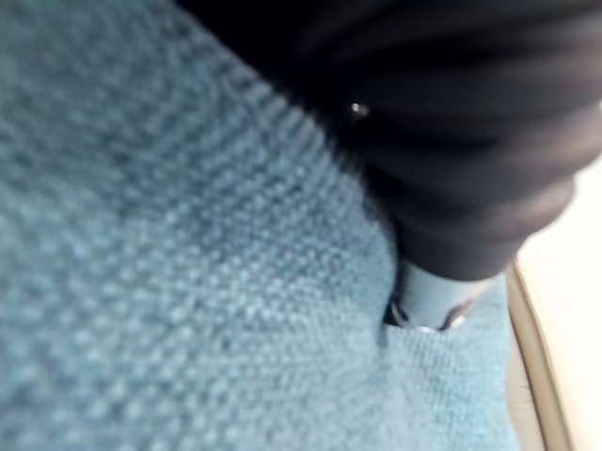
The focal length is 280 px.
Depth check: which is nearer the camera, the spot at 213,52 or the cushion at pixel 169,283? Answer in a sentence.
The cushion at pixel 169,283 sits closer.
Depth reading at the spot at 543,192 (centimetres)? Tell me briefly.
About 8.6 cm.
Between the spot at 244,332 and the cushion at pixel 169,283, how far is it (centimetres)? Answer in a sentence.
It's about 2.0 cm.
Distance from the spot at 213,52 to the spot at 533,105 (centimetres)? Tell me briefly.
Around 9.5 cm, point to point.
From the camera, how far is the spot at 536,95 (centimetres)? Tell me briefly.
Maybe 8.2 cm.
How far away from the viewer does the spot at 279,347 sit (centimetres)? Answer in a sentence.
The camera is 7.5 cm from the spot at 279,347.
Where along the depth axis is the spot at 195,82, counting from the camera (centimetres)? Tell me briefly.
Roughly 8.0 cm from the viewpoint.
